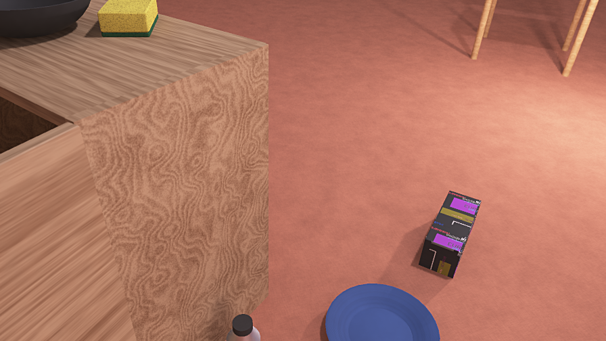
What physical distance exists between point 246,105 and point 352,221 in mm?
538

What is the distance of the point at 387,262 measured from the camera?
946 millimetres

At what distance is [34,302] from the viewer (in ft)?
1.317

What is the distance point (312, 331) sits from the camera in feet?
2.619

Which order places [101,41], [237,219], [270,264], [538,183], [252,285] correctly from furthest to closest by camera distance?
[538,183], [270,264], [252,285], [237,219], [101,41]

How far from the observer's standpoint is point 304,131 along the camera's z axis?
140.4cm

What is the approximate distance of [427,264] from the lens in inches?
36.64

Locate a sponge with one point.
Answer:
(128, 18)

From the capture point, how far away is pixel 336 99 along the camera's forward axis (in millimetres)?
1609

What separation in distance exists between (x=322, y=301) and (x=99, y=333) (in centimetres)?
45.3

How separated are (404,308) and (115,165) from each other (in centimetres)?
60.1

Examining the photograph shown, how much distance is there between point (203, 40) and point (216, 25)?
71.73 inches

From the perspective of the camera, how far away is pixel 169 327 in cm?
62.2

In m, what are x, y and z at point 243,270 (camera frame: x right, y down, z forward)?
(-0.099, 0.165, 0.742)

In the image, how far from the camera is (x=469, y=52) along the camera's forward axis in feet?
6.913

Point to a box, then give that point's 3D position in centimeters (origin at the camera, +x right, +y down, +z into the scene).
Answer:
[450,234], at (30.1, 13.1, 91.8)

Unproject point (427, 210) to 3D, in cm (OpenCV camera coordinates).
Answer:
(30.6, 9.9, 109.9)

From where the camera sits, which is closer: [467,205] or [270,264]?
[270,264]

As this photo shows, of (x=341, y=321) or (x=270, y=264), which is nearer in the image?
(x=341, y=321)
